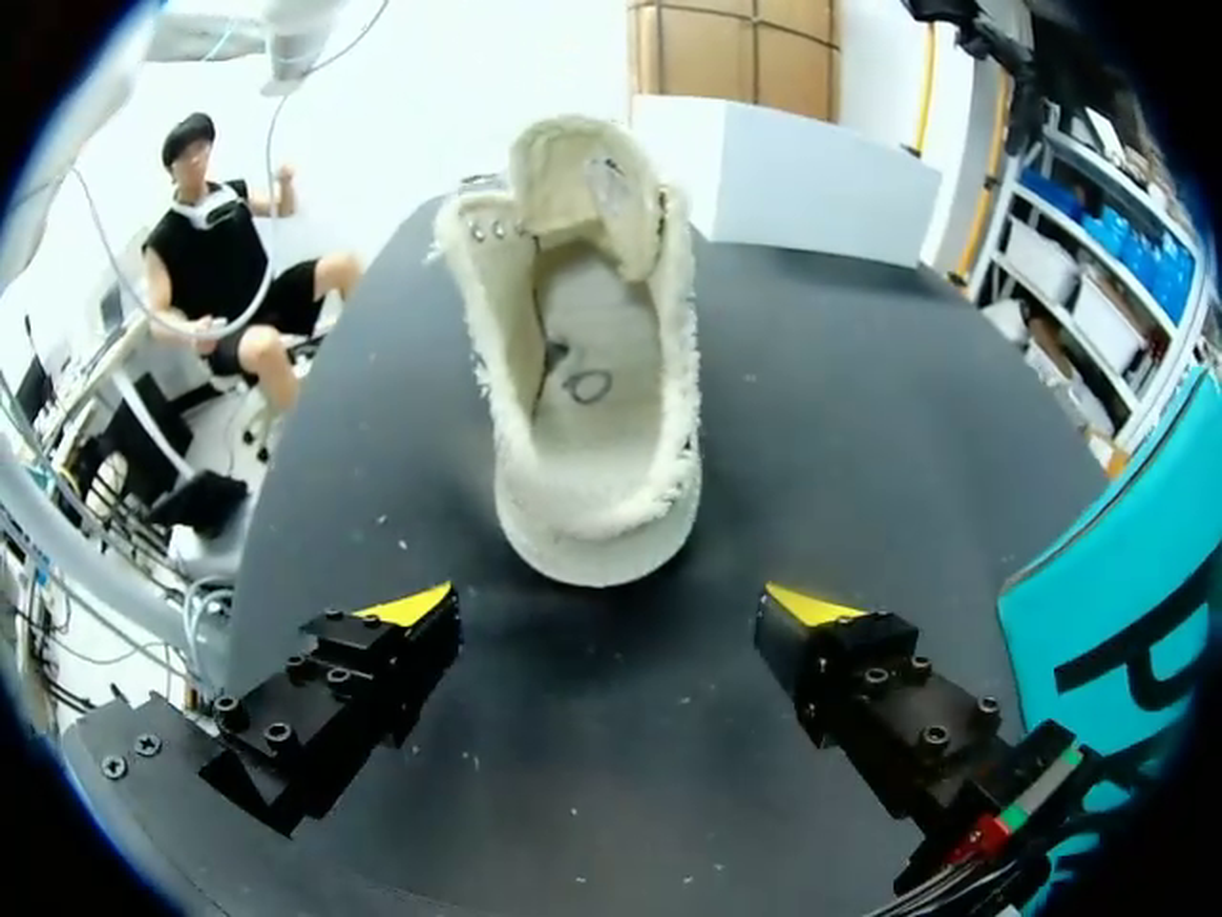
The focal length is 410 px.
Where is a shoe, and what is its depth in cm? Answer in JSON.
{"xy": [537, 247], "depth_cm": 19.7}
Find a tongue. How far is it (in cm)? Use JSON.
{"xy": [583, 182], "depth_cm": 16.4}
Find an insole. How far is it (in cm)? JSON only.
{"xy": [600, 396], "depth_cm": 18.4}
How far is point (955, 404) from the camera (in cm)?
20.1
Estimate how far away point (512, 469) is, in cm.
11.6
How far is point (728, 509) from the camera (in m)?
0.158
